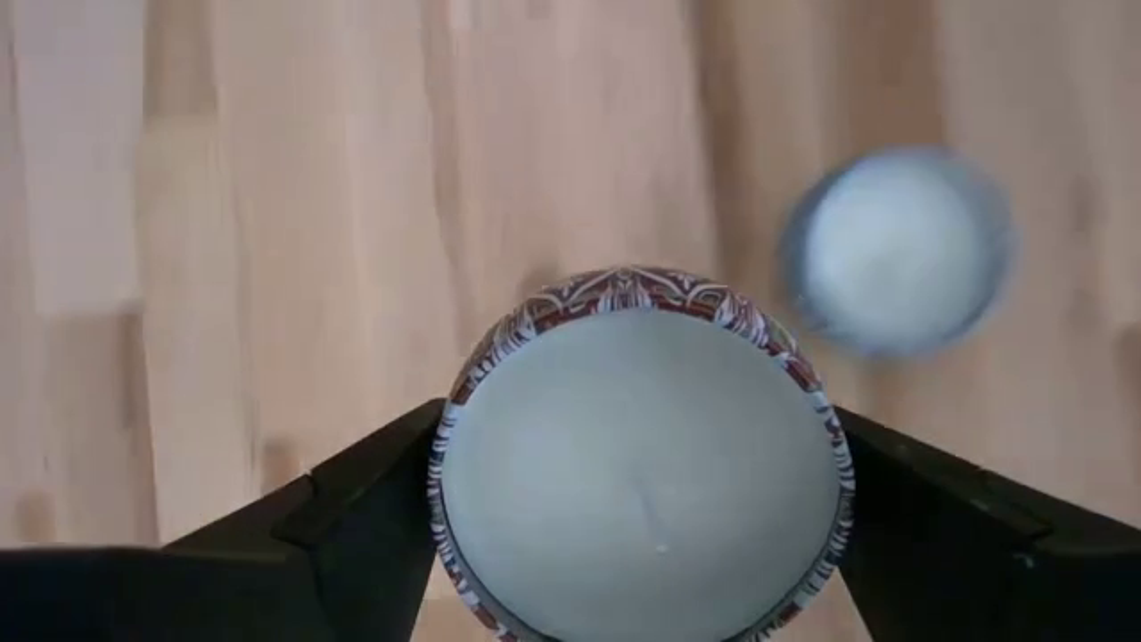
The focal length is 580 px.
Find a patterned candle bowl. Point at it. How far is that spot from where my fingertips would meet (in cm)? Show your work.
Where the fingertips would meet: pixel (637, 421), depth ≈ 10.9 cm
Patterned candle bowl: pixel (644, 480), depth ≈ 8.5 cm
Ahead = object depth − fingertip depth = 8.5 − 10.9 = -2.4 cm
Right of the fingertips ≈ -0.1 cm
Down from the fingertips ≈ 0.5 cm
Distance = √(ahead² + right² + down²) = √((-2.4)² + (-0.1)² + 0.5²) = 2.5 cm
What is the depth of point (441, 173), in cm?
21.3
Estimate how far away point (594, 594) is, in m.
0.087
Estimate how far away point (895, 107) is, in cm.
20.1
